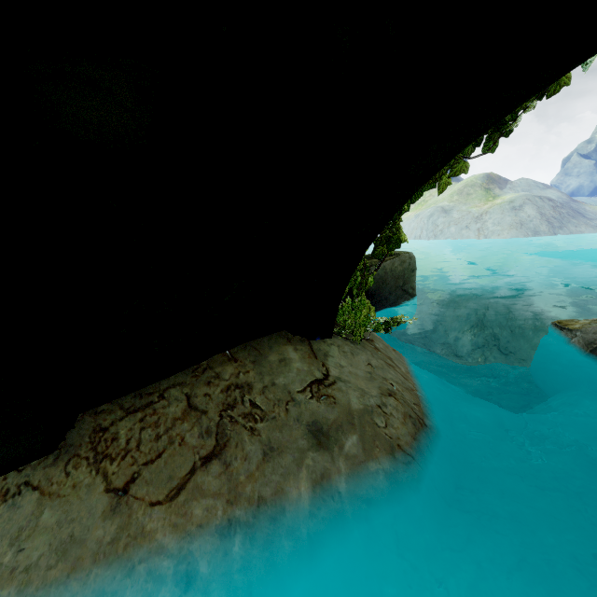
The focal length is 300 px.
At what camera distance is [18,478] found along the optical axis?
107 inches

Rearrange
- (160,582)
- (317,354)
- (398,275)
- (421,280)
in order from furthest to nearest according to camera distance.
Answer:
(421,280), (398,275), (317,354), (160,582)

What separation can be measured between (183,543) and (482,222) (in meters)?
39.3

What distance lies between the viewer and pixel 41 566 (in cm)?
233

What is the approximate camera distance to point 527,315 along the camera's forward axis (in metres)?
23.0

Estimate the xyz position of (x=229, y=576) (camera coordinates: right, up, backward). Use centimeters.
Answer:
(-55, -224, -241)

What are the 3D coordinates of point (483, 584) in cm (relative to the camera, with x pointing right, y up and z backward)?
(155, -239, -250)

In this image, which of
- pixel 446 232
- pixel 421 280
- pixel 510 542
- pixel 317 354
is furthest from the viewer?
pixel 446 232

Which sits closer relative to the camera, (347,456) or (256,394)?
(347,456)

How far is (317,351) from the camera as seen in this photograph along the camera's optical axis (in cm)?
413

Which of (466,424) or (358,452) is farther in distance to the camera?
(466,424)

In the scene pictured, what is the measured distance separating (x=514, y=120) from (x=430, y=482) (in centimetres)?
349

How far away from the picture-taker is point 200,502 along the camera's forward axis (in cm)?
275

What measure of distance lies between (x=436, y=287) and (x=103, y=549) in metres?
30.9

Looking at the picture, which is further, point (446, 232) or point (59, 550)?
point (446, 232)

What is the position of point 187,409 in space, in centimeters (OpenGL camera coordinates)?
(-124, -123, -332)

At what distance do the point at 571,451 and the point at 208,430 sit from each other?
14.8ft

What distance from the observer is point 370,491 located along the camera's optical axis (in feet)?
9.88

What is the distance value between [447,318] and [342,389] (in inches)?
998

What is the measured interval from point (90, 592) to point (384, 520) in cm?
248

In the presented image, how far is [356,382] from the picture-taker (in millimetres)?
3889

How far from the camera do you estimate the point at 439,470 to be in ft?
11.2

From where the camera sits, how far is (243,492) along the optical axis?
2846mm
